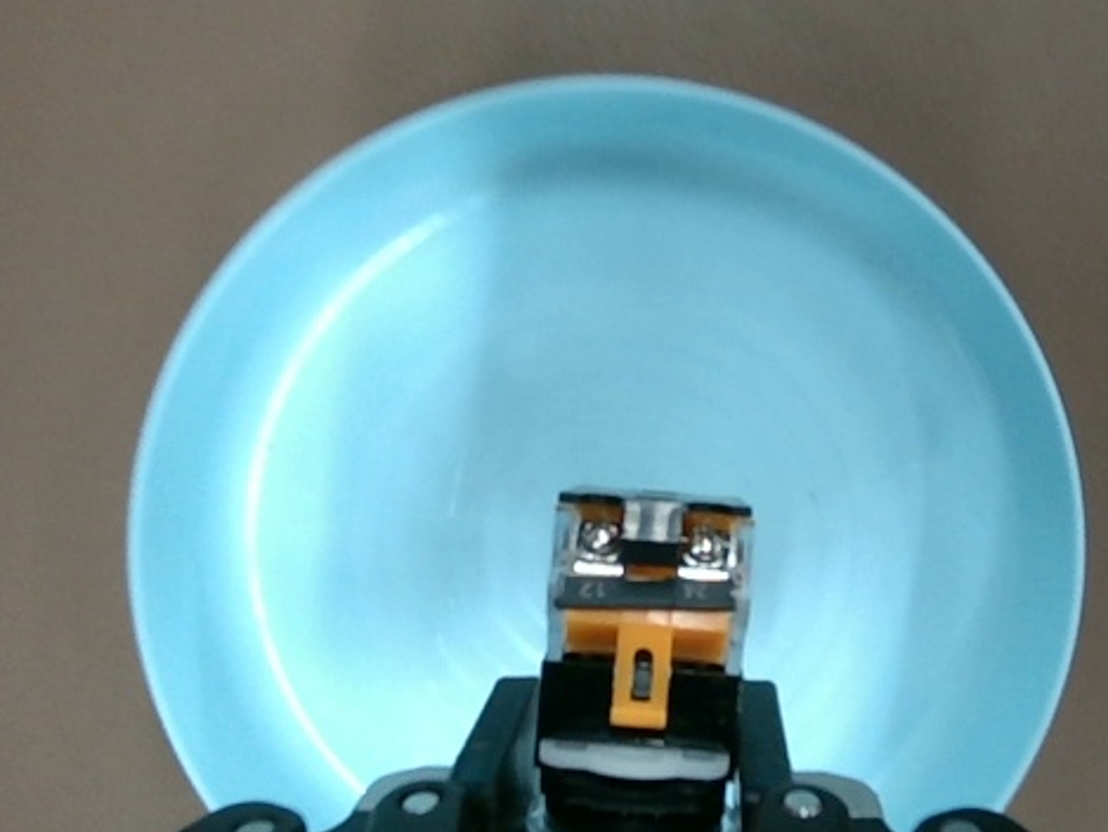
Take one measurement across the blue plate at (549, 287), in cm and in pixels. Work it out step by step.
Physical size ≈ 17.9 cm
Edges: (140, 452), (1073, 456)
Apparent size = √((1073 - 140)² + (456 - 452)²) = 933 px
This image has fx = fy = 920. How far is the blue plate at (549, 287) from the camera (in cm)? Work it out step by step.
Depth = focal length · physical size / apparent size = 920 · 17.9 / 933 = 17.7 cm
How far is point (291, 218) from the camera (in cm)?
17.1
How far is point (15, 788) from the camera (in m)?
0.197
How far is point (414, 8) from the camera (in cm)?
18.8
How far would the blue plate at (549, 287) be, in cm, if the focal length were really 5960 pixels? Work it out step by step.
Depth = focal length · physical size / apparent size = 5960 · 17.9 / 933 = 114.3 cm
